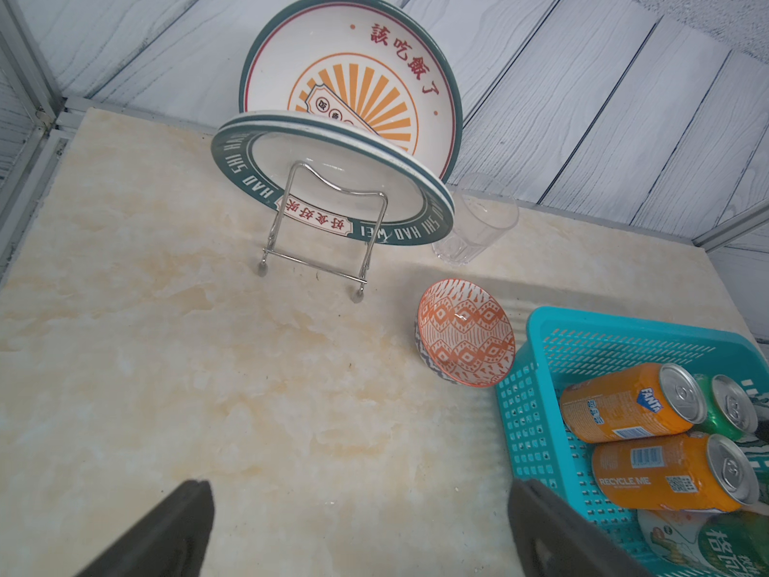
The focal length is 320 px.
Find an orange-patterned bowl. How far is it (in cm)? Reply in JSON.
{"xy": [463, 331], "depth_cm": 38.6}
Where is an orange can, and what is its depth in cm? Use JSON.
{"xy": [639, 401], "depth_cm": 30.8}
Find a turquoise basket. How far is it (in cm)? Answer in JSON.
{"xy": [578, 345], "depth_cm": 35.6}
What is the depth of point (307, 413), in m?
0.310
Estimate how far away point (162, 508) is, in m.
0.077
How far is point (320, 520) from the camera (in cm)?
27.8
